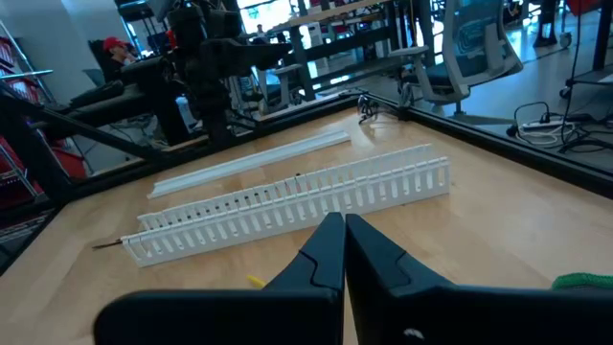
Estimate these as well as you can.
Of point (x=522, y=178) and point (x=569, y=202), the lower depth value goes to point (x=569, y=202).
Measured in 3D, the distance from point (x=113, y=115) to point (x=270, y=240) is 0.85 m.
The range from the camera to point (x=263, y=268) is 0.34 m.
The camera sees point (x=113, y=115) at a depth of 0.97 m.
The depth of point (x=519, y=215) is 0.32 m.
